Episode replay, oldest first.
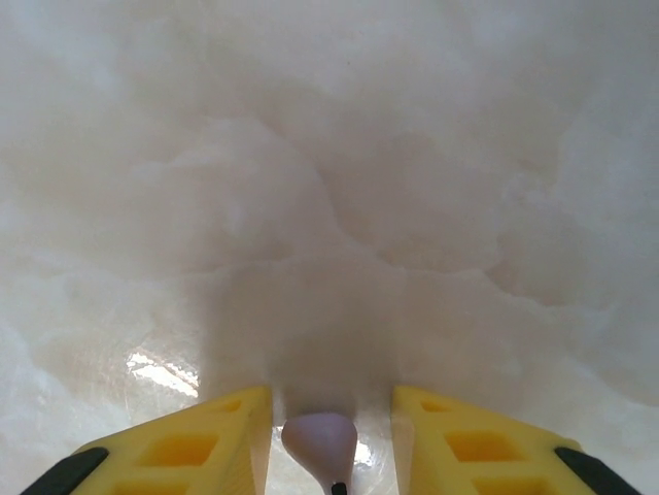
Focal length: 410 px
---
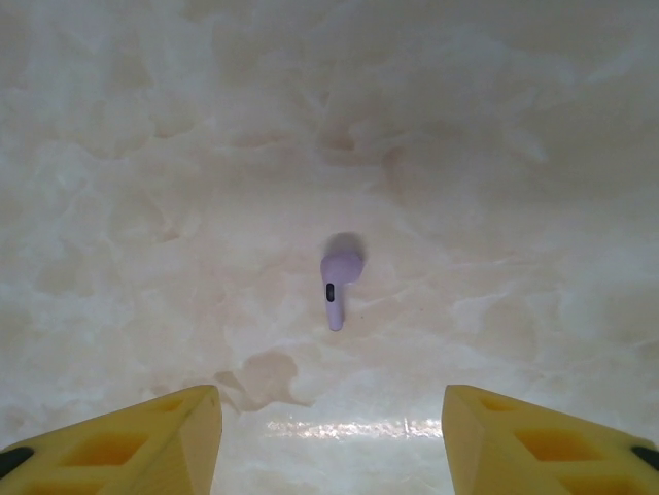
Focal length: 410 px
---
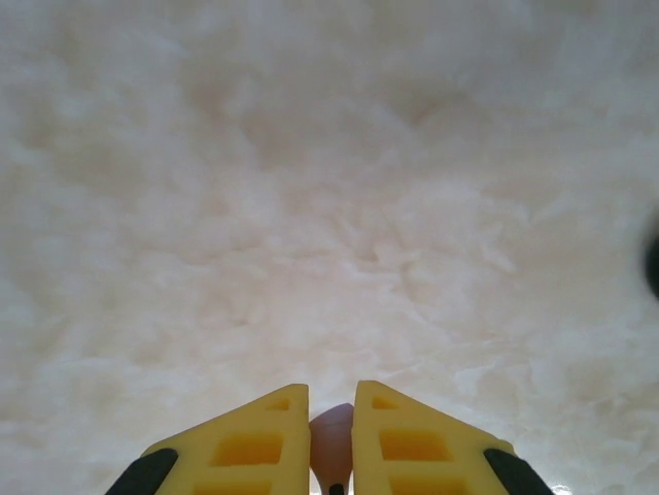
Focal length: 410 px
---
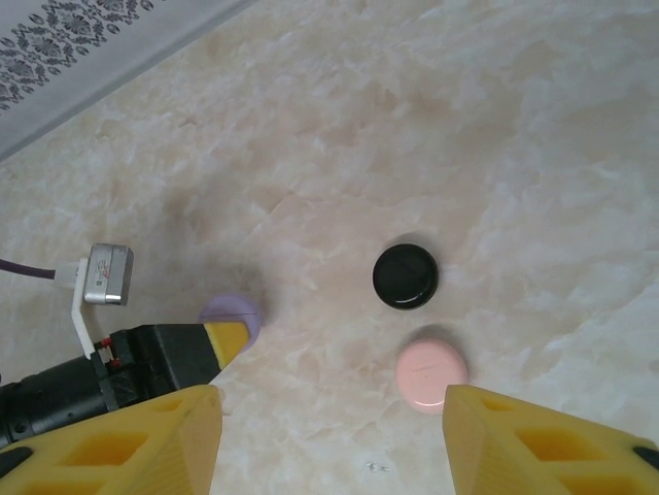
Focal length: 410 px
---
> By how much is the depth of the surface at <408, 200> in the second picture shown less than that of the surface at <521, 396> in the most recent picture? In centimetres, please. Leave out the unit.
10.5
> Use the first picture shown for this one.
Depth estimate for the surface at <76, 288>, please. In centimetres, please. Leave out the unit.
8.8
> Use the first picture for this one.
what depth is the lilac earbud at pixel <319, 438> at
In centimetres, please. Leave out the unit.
8.4
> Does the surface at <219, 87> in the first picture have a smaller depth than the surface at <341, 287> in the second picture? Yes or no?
Yes.
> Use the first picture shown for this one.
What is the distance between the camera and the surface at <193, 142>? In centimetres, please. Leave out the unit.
8.1
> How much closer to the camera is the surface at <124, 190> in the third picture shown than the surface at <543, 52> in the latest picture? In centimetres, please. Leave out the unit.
4.0
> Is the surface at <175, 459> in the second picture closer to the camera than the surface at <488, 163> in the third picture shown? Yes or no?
Yes.
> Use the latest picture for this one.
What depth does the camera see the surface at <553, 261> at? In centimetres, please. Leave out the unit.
27.0
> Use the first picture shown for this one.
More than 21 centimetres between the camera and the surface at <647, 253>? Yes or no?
No.
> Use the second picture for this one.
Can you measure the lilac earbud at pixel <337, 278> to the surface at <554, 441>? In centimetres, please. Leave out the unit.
9.4
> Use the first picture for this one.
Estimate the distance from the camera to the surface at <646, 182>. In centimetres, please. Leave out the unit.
8.2
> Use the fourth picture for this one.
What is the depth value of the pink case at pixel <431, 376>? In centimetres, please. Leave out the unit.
26.8
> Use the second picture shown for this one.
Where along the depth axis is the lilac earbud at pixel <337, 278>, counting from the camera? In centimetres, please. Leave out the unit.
15.5
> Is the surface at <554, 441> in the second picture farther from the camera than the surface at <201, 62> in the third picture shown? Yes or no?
No.
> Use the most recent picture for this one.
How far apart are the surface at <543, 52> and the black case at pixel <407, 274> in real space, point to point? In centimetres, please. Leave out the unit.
19.9
